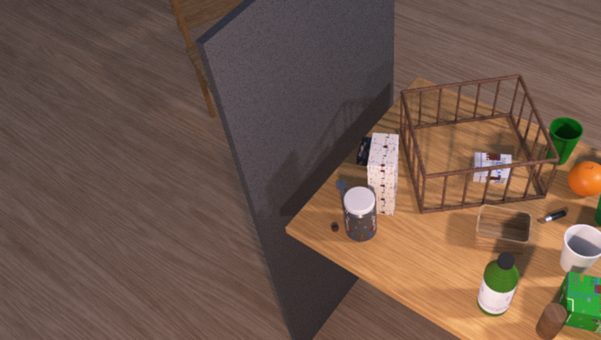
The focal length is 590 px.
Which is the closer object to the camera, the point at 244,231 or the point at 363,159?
the point at 363,159

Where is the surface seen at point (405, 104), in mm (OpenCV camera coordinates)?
(251, -156, 1403)

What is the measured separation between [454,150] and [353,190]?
0.348 meters

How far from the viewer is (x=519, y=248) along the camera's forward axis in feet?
4.155

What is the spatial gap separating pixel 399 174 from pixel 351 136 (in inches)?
10.80

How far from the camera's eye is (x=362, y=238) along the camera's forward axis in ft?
4.377

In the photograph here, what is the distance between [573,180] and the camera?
4.363 feet

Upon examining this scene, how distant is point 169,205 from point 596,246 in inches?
74.28

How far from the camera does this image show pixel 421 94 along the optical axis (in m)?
1.444

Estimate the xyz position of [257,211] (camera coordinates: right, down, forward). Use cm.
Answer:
(-10.5, 10.1, 143.8)

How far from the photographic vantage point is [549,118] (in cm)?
272.4

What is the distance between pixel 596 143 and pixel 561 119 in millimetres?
1412

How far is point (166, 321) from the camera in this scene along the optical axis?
7.587ft

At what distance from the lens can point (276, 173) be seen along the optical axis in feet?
4.687

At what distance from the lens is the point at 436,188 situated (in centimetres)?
142.0

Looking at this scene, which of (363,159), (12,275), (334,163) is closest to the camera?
(363,159)
